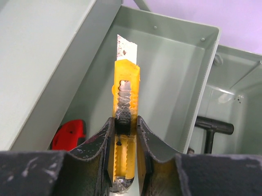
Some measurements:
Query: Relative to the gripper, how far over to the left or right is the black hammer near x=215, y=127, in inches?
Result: 6.4 to the right
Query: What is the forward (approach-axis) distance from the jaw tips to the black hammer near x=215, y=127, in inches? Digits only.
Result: 2.8
